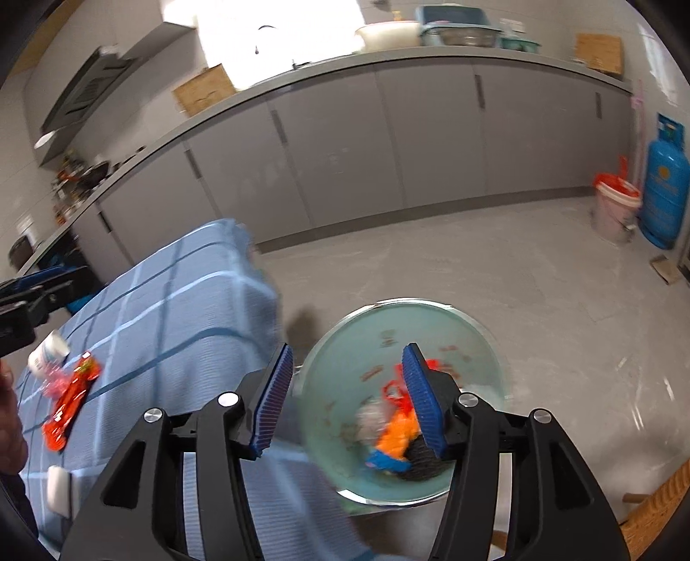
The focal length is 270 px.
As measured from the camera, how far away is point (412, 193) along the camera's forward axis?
1101 mm

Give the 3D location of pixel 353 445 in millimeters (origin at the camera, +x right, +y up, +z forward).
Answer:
(11, -226, 325)

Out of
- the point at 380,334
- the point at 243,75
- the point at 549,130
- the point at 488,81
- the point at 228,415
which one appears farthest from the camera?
the point at 243,75

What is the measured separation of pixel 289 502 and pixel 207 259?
314 millimetres

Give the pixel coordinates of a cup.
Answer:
(45, 352)

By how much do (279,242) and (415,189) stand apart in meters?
0.69

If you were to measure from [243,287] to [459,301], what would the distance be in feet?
2.29

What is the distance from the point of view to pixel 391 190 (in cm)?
109.4

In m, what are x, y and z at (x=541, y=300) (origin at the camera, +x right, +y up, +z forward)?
(0.632, -0.053, 0.692)

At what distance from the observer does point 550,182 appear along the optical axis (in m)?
1.00

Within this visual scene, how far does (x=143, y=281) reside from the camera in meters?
0.35

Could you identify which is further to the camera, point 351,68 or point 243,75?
point 243,75

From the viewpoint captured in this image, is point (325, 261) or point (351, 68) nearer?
point (351, 68)

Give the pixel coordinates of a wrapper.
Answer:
[71, 395]

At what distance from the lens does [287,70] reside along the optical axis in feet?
3.78

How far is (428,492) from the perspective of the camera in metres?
0.18

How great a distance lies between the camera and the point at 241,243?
1.575ft

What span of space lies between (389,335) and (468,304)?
548mm

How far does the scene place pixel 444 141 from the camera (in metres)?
0.93

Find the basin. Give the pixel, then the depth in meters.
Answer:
(431,315), 0.293 meters
